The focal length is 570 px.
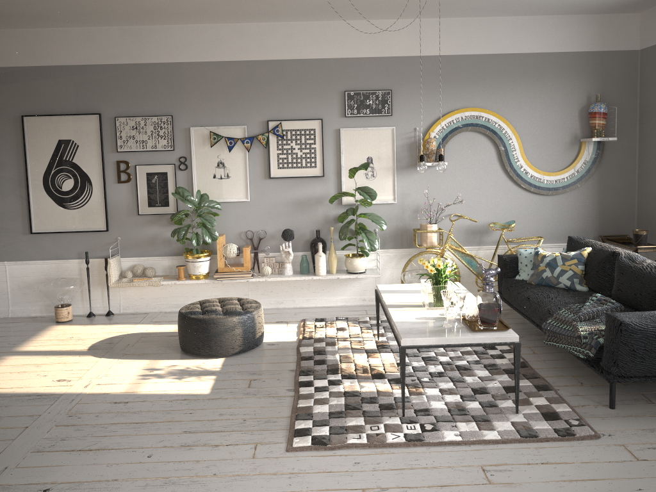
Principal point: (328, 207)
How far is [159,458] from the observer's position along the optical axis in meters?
3.08

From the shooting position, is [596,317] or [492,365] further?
[492,365]

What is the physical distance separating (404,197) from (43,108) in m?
3.88

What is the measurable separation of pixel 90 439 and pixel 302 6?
3.93m

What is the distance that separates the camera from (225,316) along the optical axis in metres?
4.60

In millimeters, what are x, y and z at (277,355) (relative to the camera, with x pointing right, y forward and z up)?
(-416, 4627, -1213)

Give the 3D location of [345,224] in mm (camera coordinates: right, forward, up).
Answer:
(181, 5810, -177)

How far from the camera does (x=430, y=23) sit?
19.3 ft

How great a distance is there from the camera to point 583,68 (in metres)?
5.96

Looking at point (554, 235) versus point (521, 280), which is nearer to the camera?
point (521, 280)

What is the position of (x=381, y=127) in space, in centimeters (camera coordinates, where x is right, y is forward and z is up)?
(56, 594, 83)

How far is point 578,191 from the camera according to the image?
239 inches

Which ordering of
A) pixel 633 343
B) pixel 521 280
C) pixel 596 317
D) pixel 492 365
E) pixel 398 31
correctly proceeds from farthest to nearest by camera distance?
pixel 398 31, pixel 521 280, pixel 492 365, pixel 596 317, pixel 633 343

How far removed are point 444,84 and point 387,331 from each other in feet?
8.67

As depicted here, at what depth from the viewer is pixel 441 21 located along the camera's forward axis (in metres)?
5.88

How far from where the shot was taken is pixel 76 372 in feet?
14.4

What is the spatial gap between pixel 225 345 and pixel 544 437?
248 centimetres

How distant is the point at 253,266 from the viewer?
604 centimetres

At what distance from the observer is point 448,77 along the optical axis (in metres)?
5.94

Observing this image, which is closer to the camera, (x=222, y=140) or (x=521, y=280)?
(x=521, y=280)

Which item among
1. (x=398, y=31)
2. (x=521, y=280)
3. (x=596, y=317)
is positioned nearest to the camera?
(x=596, y=317)

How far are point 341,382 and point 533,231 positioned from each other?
3.14 m

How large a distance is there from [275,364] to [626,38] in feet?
16.0
